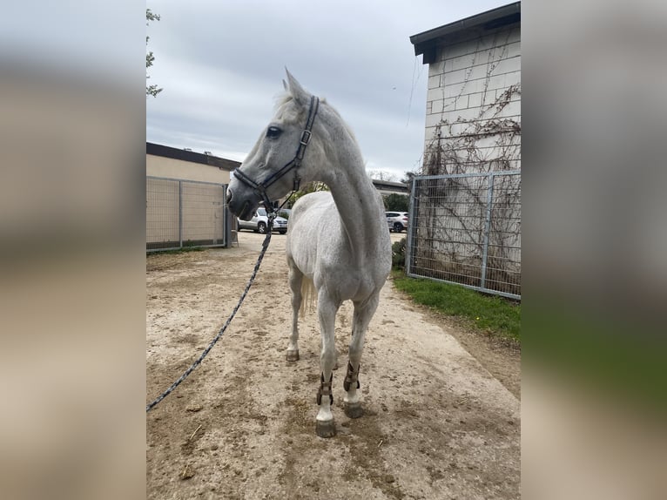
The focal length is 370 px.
how far away is the lead rope at (233, 313) from the camera in this shot
(in m) Round it.
Answer:
2.2
Quick one: is the lead rope at (233, 313) under 0.04 m wide?
Answer:
yes
